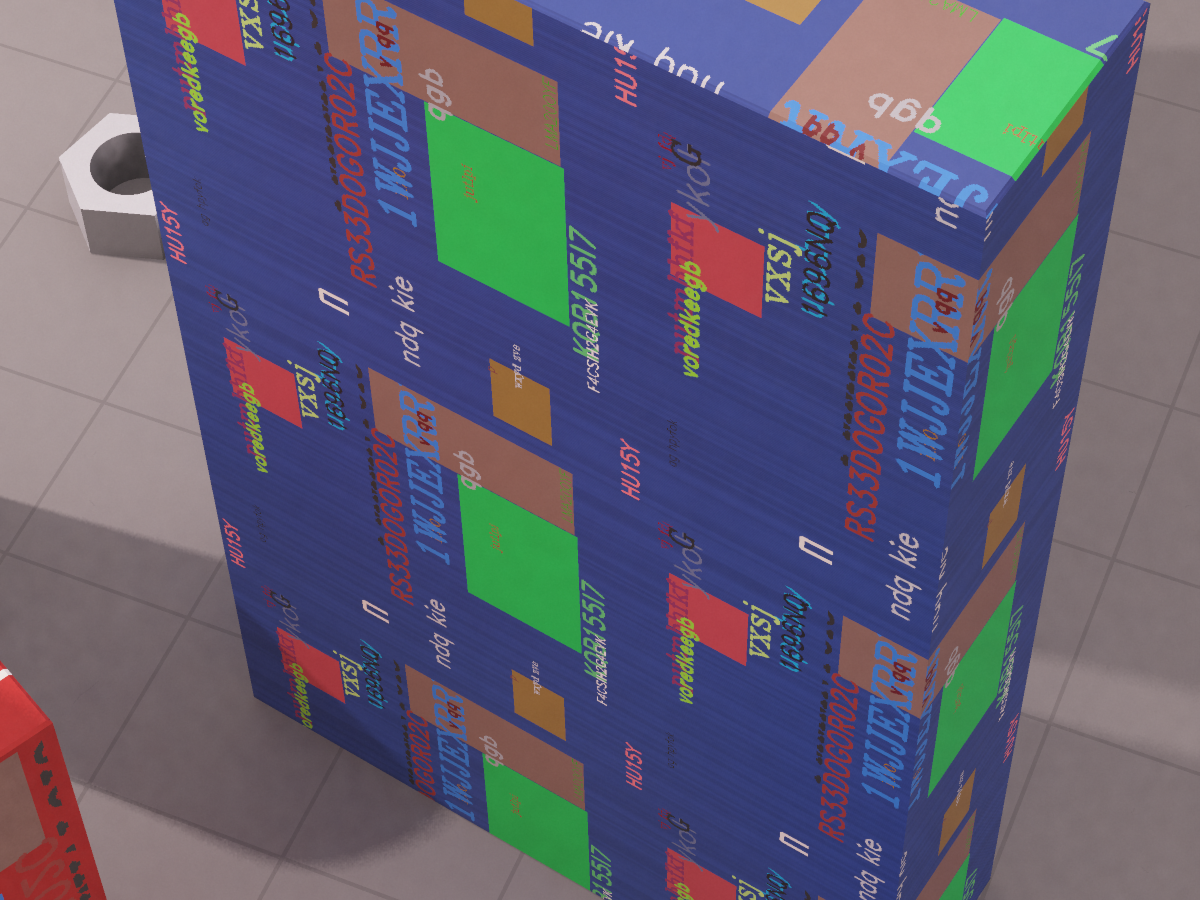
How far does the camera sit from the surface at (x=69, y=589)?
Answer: 32.8 inches.
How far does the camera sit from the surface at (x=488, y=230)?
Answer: 22.9 inches.
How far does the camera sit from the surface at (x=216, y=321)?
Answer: 26.5 inches.
